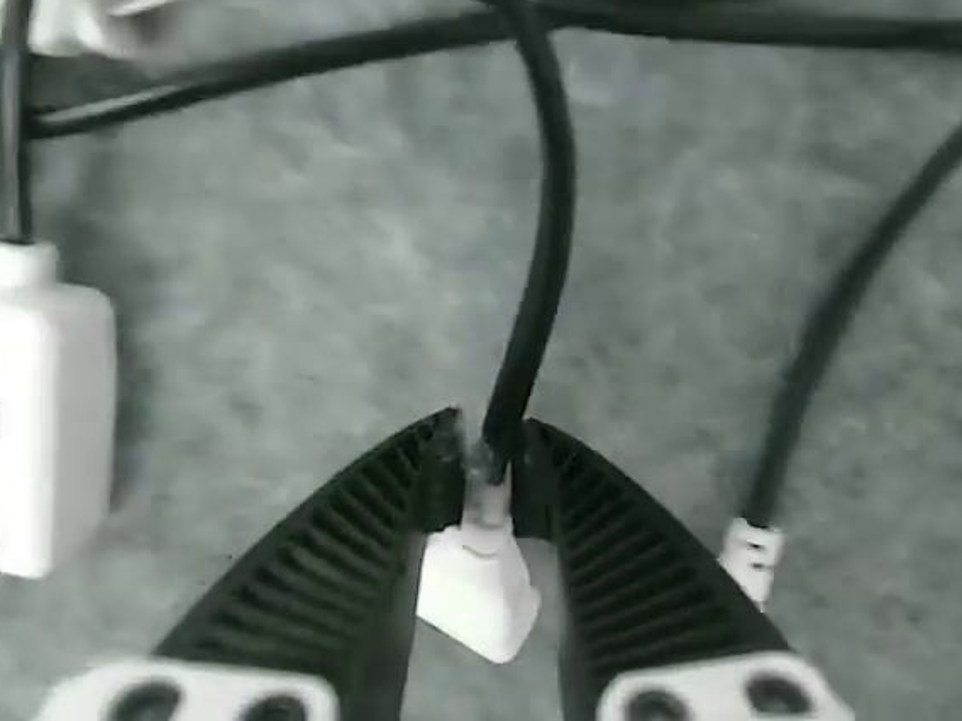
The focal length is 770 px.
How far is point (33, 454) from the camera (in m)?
0.129
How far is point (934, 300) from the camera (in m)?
0.141
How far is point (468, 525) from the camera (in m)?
0.127
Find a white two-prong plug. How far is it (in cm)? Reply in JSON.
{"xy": [83, 9], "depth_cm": 12.3}
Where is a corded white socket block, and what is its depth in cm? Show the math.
Position in the image: (49, 327)
Endpoints: (52, 247), (52, 569)
Size in pixels = 569 − 247 = 322 px
Actual size ≈ 5.6 cm
Depth = focal length × actual size ÷ size in pixels = 770 × 5.6 ÷ 322 = 13.4 cm
